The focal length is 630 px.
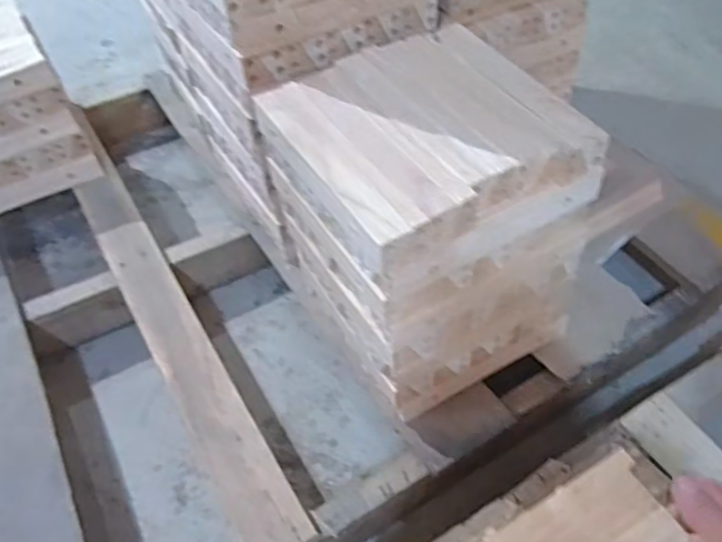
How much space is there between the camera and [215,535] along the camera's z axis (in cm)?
79.6

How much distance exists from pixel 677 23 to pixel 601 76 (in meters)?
0.352

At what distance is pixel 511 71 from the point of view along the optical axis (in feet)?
2.188

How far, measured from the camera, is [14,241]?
3.834 ft

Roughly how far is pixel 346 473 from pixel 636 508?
0.432 metres

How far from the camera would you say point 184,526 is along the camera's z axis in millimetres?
802

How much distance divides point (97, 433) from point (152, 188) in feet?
1.704

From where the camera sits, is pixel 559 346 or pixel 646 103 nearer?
pixel 559 346

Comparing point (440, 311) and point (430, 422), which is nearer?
point (440, 311)

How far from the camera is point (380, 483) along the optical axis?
2.375ft

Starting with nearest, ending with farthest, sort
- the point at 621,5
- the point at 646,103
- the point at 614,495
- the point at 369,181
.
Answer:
the point at 614,495 → the point at 369,181 → the point at 646,103 → the point at 621,5

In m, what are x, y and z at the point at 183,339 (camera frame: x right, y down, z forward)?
(-0.229, 0.091, 0.845)

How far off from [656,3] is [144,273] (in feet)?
5.071

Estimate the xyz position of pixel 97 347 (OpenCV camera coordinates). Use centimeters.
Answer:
(-39.1, 11.8, 98.4)

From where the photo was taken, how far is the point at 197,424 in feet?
2.524

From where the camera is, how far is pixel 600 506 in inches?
18.78

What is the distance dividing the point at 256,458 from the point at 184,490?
163mm

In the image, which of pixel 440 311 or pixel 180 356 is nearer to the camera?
pixel 440 311

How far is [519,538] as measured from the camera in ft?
1.540

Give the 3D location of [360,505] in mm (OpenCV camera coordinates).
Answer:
(1, 266, 705)

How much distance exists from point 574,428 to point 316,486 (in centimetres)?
35.8

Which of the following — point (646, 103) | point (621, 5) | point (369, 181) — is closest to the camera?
point (369, 181)

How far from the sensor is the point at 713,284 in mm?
877
